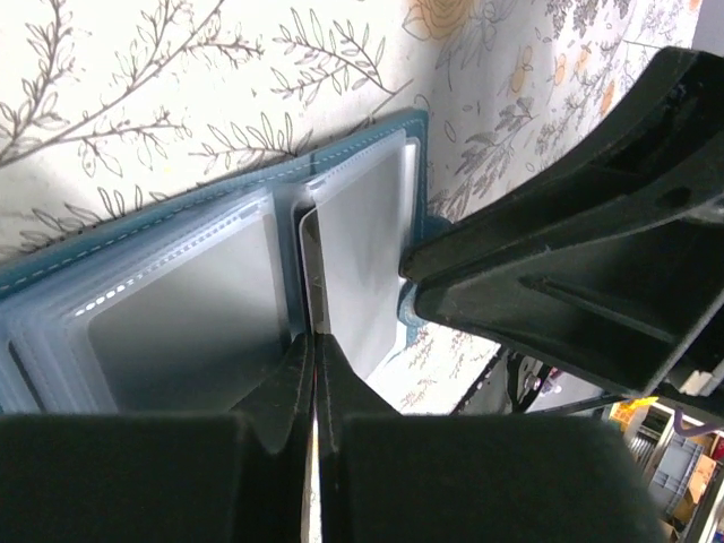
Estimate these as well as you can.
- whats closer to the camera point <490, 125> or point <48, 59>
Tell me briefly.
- I'd say point <48, 59>.
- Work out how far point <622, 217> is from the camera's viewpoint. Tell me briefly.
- Point <622, 217> sits about 145 millimetres away.
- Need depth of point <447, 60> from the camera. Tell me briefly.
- Close to 178 millimetres.
